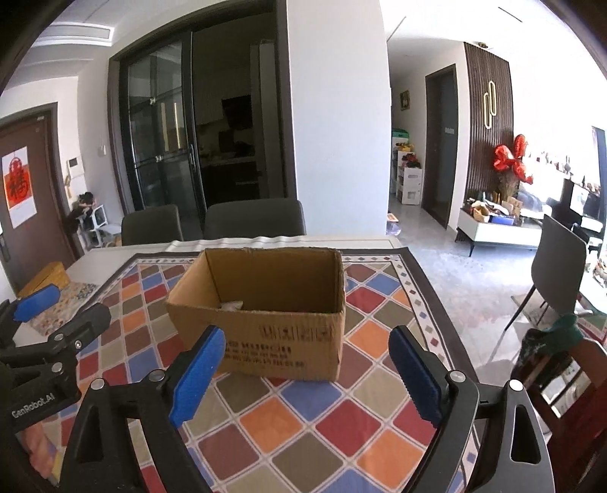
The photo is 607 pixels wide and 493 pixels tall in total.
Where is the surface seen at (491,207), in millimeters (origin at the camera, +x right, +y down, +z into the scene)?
(1827, -537, 1744)

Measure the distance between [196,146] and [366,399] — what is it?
69.10 inches

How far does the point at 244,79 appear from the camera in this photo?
2096 millimetres

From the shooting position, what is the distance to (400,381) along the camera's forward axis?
30.5 centimetres

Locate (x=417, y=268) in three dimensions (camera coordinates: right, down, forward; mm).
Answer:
(291, 18, 569)

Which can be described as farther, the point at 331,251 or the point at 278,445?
the point at 331,251

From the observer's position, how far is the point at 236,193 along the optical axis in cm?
321.9

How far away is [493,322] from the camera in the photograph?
1.228 meters

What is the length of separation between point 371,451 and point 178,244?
34.02 inches

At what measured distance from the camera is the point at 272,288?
0.408m

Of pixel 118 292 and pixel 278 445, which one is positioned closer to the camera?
pixel 278 445

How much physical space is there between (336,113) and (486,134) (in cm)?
179.7

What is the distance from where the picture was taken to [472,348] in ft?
3.614

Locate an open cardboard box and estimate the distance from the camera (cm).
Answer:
(266,322), 25.2 cm

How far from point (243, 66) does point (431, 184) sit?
3.066 meters

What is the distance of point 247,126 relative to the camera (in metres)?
2.649

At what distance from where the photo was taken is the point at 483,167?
5.959 feet
